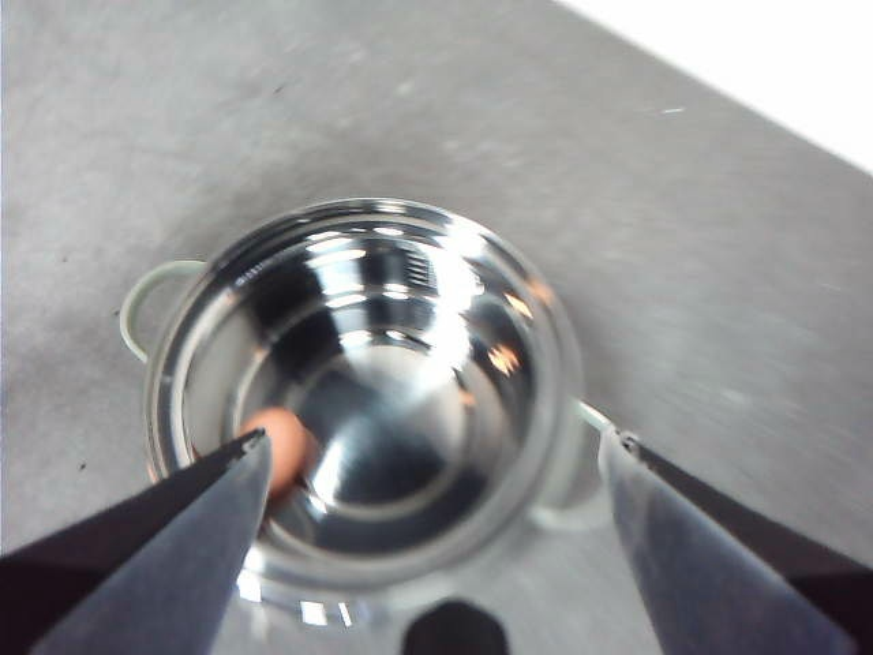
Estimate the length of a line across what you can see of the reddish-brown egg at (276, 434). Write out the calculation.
Physical span ≈ 5.0 cm
Opposite edges: (265, 410), (297, 479)
Span in pixels = √((297 - 265)² + (479 - 410)²) = 76 px
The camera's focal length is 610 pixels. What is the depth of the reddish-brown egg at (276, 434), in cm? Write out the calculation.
Depth = focal length × physical span / span in pixels = 610 × 5.0 / 76 = 40.1 cm
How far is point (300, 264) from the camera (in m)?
0.376
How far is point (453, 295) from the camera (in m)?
0.382
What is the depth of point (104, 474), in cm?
44.3
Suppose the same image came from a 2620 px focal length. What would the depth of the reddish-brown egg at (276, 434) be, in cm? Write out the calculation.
Depth = focal length × physical span / span in pixels = 2620 × 5.0 / 76 = 172.4 cm
